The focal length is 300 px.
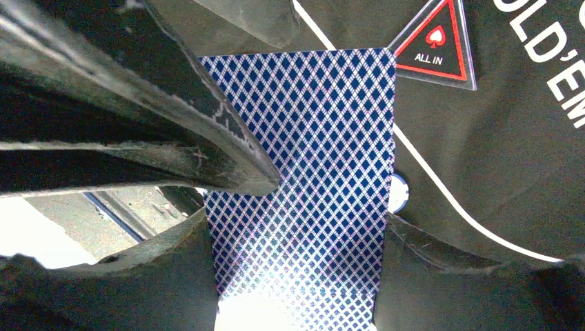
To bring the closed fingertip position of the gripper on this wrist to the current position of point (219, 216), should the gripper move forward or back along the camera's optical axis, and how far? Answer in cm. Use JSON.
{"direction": "back", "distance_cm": 4.4}

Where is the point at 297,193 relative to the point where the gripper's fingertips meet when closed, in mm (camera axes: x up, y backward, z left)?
(9, 52, -2)

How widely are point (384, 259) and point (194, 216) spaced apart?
71 millimetres

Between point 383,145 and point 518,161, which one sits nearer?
point 383,145

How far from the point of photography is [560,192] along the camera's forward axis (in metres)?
0.222

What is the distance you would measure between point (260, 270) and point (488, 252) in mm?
227

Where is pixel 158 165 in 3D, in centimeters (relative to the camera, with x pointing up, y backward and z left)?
(0.0, -7.5, 3.5)

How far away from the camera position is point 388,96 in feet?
0.278

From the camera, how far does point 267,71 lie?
0.087 m

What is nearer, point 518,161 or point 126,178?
point 126,178

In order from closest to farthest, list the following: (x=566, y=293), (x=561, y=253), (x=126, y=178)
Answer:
1. (x=566, y=293)
2. (x=126, y=178)
3. (x=561, y=253)

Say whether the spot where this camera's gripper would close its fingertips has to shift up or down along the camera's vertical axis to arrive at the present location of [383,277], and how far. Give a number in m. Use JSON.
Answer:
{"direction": "down", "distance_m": 0.021}

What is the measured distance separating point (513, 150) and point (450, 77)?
77 millimetres

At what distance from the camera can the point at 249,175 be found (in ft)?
0.275

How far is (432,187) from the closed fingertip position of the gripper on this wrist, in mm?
139

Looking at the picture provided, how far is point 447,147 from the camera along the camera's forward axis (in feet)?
0.729

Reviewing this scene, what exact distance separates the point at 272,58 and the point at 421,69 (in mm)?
147

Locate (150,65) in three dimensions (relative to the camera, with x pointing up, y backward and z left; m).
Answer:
(0.015, -0.043, 0.021)

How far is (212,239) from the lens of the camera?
11.1 cm

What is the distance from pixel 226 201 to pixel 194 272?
25mm

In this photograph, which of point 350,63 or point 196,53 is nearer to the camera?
point 350,63

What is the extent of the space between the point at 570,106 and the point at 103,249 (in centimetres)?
41.7

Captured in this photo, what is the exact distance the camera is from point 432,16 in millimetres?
185

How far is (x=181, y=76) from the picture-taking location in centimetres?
4.9

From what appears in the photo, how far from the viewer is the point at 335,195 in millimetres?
97

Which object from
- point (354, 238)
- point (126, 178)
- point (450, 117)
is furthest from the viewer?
point (450, 117)

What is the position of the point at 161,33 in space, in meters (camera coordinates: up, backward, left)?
(0.020, -0.045, 0.020)
